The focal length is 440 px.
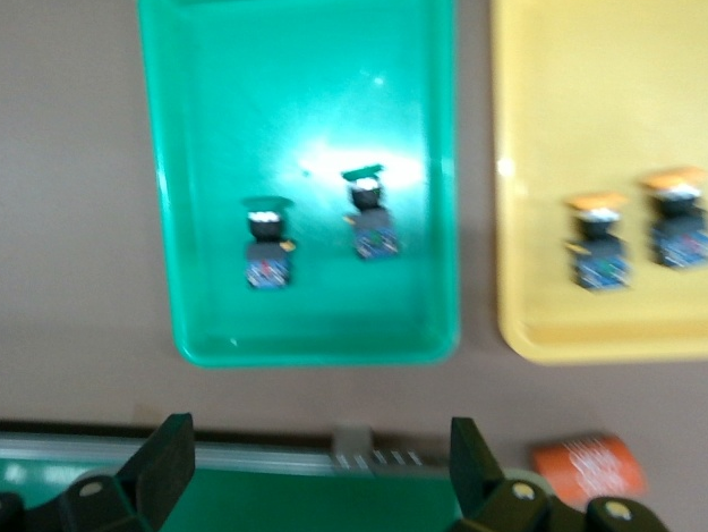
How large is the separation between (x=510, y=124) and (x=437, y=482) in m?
0.29

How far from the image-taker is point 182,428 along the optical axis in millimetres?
140

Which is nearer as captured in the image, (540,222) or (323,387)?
(540,222)

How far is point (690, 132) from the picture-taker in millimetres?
365

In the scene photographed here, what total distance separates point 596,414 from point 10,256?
0.58 meters

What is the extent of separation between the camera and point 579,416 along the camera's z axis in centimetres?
40.7

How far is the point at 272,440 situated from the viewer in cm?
42.9

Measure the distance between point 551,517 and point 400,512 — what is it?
0.30 m

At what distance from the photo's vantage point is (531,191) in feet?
1.25

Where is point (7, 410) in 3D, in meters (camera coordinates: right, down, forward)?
(-0.353, 0.146, 0.442)

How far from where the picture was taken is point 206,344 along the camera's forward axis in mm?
408

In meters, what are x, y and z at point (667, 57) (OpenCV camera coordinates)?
(0.257, -0.171, 0.356)

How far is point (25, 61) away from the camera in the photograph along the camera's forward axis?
38.9 centimetres

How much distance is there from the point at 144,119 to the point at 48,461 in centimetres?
30.6

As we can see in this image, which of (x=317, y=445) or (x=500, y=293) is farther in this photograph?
(x=317, y=445)

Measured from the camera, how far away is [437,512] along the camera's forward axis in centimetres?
35.7

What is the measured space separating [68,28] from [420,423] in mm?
477

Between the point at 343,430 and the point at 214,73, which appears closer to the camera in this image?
the point at 214,73

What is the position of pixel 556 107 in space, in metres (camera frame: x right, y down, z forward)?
(0.171, -0.134, 0.367)

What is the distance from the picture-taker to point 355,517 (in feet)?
1.18

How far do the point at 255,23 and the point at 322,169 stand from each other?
0.444ft
